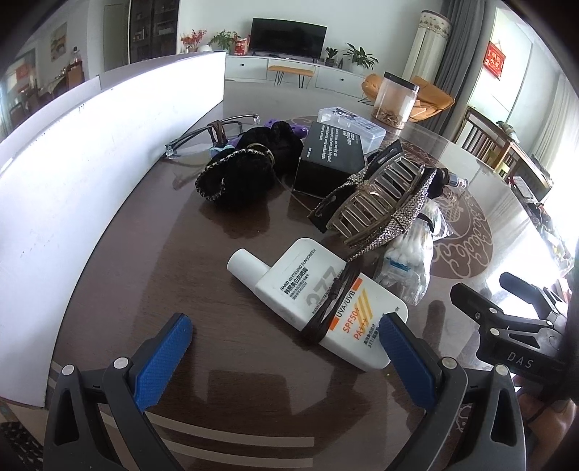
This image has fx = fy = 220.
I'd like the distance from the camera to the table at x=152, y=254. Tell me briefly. Along the camera's viewing axis, the table at x=152, y=254 is 14cm out.
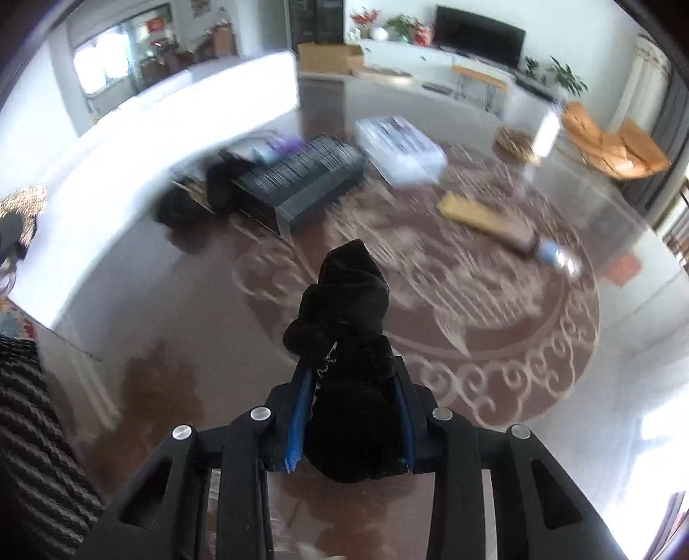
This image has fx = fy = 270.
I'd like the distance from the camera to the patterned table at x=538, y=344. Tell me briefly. Along the camera's viewing axis, the patterned table at x=538, y=344 is 15cm out.
